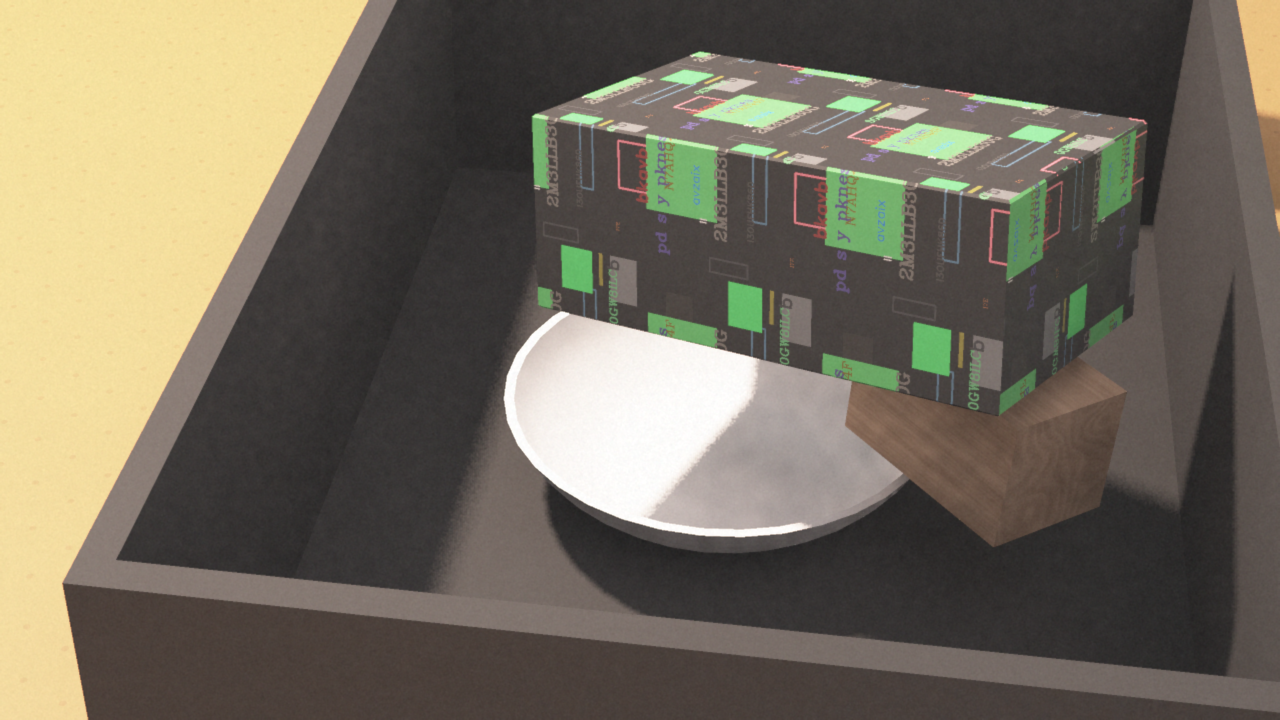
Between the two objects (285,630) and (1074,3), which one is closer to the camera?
(285,630)

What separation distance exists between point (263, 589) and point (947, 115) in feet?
0.86

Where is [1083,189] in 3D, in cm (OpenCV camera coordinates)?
(12.5, -4.8, 61.7)

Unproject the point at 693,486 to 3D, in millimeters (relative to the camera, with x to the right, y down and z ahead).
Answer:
(18, 42, 725)

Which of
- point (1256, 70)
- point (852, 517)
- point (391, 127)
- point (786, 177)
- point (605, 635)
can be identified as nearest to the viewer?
point (605, 635)

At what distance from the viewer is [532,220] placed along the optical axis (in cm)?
86.4

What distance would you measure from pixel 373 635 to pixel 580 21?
1.288 feet

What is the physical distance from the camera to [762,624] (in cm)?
67.8

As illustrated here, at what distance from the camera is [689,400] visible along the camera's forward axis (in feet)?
2.50

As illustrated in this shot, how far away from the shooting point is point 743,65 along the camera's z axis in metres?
0.71

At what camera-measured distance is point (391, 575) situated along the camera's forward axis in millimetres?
694

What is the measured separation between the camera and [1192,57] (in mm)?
797

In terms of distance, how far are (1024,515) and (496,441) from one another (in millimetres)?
191

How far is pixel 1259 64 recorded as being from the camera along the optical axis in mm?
983

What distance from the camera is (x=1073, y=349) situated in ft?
2.09

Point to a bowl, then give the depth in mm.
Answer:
(690,439), 746 mm

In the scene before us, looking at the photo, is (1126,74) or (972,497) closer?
(972,497)

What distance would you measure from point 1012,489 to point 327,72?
0.44 m
